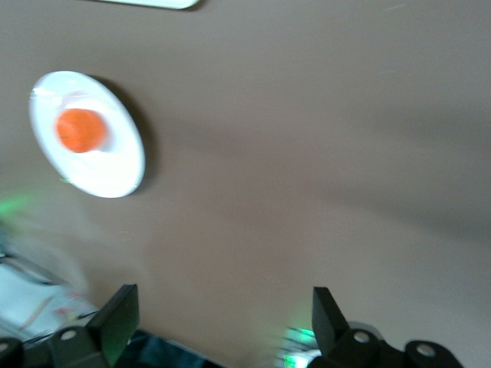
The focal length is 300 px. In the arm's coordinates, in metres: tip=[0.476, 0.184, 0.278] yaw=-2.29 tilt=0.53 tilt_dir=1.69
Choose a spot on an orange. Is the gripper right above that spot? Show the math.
Orange: at (80, 128)
Going straight down, the gripper lands at: (313, 135)
Error right in the image ≈ -0.353 m
Error up in the image ≈ -0.011 m (as if seen from straight overhead; perspective puts the point's pixel above the landing spot)
Image right, in the arm's axes = (cos(yaw), sin(yaw)) = (cos(-2.29), sin(-2.29)) = (-0.659, -0.752)
Image up, in the arm's axes = (-sin(yaw), cos(yaw)) = (0.752, -0.659)
Move = error right × image right + error up × image up = -0.353 × (-0.659, -0.752) + (-0.011) × (0.752, -0.659) = (0.224, 0.273) m
New position = tip + move = (0.476, 0.184) + (0.224, 0.273) = (0.700, 0.457) m
Distance to move = √(0.224² + 0.273²) = 0.353 m
Lined up (within 0.02 m)? 0.353 ≥ 0.02, so no
